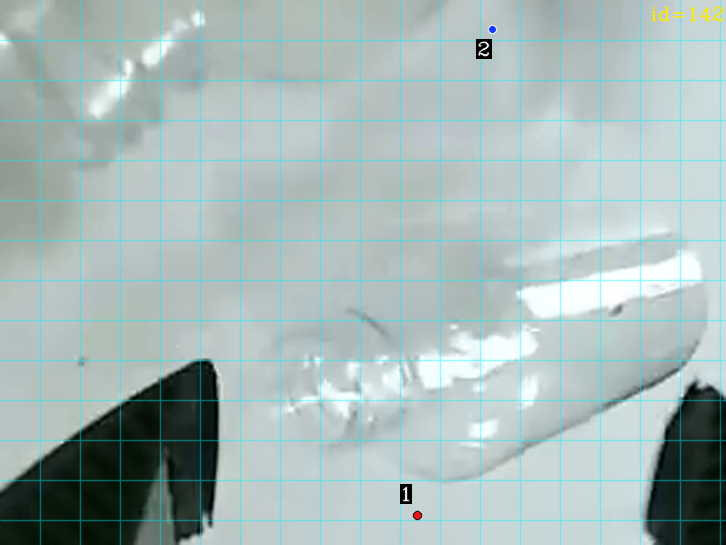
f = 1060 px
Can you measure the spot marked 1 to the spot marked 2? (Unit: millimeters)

~124 millimetres.

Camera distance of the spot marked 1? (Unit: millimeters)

~264 millimetres.

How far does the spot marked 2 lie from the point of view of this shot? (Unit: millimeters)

~199 millimetres.

